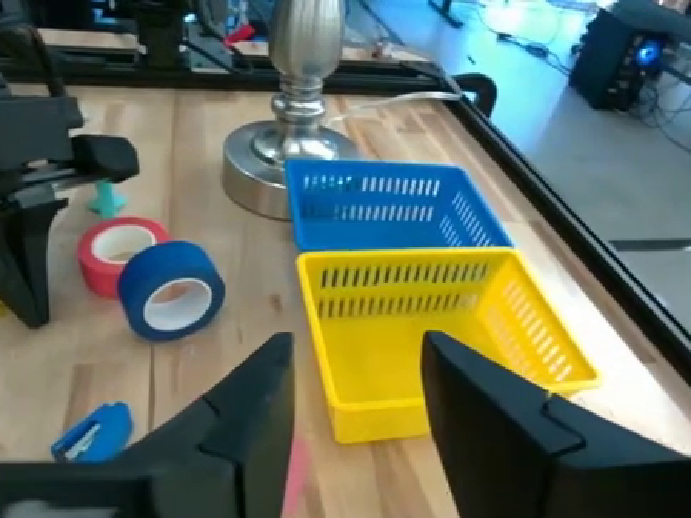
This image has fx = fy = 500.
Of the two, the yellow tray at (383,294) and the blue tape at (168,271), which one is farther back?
The yellow tray.
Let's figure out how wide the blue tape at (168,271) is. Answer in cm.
About 5.7 cm.
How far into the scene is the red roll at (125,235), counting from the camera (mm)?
About 360 mm.
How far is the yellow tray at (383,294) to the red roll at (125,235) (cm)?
About 18.9 cm.
